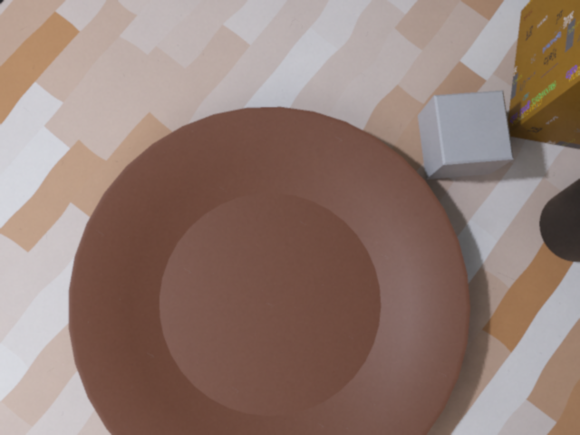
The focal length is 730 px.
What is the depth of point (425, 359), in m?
0.46
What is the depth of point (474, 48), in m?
0.51
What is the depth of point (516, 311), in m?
0.48
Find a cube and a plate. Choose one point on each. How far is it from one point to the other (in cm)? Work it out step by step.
Cube: pixel (465, 134), depth ~ 45.1 cm
Plate: pixel (268, 285), depth ~ 46.9 cm
Difference in the image plane ~ 15.5 cm
Depth difference = 46.9 - 45.1 = 1.8 cm
Straight-line distance = sqrt(difference in the image plane**2 + depth difference**2) = sqrt(15.5**2 + 1.8**2) = 15.6 cm
